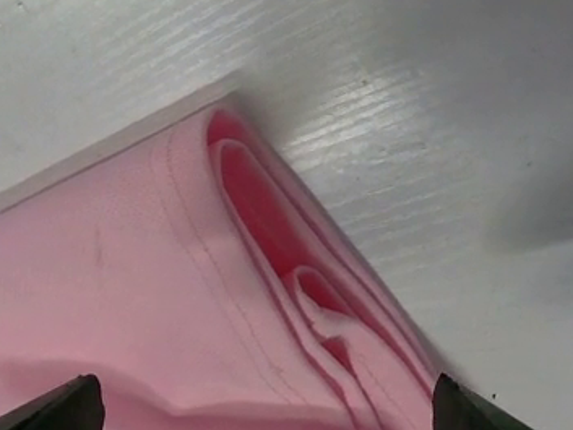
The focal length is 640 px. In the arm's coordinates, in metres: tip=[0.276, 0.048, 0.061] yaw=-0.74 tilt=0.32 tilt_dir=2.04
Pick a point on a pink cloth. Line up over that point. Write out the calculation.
Pink cloth: at (182, 275)
Where the gripper would land: (317, 270)
Gap right in the picture ≈ -0.040 m
Gap up in the picture ≈ -0.007 m
Picture right, in the arm's axes = (cos(yaw), sin(yaw)) = (cos(-0.74), sin(-0.74)) = (0.738, -0.674)
Picture up, in the arm's axes = (-sin(yaw), cos(yaw)) = (0.674, 0.738)
Move = gap right × picture right + gap up × picture up = -0.040 × (0.738, -0.674) + (-0.007) × (0.674, 0.738) = (-0.034, 0.022) m
Target = tip + move = (0.276, 0.048) + (-0.034, 0.022) = (0.242, 0.070) m
Length of the move = √((-0.034)² + 0.022²) = 0.040 m
Lined up before the move (within 0.02 m)? 0.040 ≥ 0.02, so no
